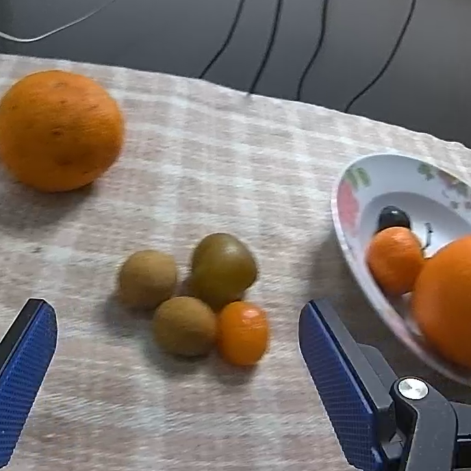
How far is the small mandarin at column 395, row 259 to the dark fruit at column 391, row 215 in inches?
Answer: The distance is about 2.0 inches.
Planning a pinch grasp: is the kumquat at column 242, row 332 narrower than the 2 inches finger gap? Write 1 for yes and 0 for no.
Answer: 1
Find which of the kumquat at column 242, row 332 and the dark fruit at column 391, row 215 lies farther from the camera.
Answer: It would be the dark fruit.
